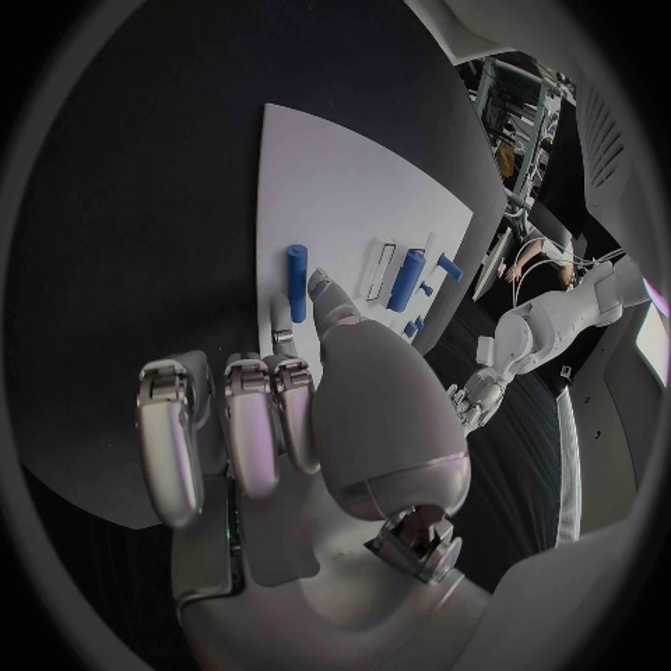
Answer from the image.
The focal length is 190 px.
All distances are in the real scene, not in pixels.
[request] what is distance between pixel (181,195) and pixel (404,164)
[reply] Roughly 17.6 cm in a straight line.
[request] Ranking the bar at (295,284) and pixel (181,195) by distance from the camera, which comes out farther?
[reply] I'd go with the bar at (295,284).
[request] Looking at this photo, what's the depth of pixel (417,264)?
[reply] It's roughly 18.6 cm from the lens.
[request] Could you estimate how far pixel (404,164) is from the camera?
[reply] 13.9 cm or so.
